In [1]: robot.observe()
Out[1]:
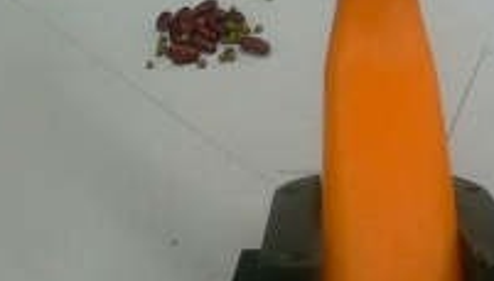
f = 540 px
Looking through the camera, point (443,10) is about 30.5 cm away.
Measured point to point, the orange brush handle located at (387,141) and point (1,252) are 19.0 cm apart.
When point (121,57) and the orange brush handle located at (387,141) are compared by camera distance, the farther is point (121,57).
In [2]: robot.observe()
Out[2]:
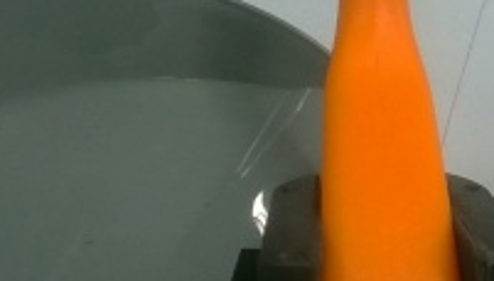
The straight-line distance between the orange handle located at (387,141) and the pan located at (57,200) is 11.5 cm.
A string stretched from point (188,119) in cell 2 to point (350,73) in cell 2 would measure 8.3 cm.
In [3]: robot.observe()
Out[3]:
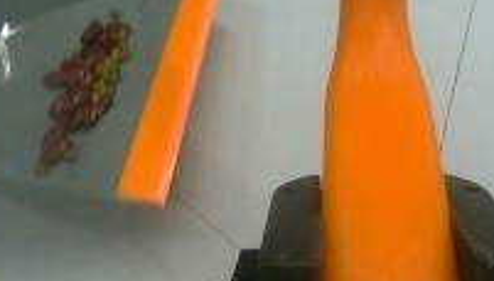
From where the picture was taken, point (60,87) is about 29.6 cm away.
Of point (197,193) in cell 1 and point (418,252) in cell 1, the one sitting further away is point (197,193) in cell 1.
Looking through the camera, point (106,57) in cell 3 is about 29.7 cm away.
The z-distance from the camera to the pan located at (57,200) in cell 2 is 17.4 cm.
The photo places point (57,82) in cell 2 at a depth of 20.4 cm.
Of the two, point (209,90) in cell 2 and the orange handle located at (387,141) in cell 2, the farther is point (209,90) in cell 2.
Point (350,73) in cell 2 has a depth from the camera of 11.8 cm.
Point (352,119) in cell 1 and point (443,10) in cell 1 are 23.8 cm apart.
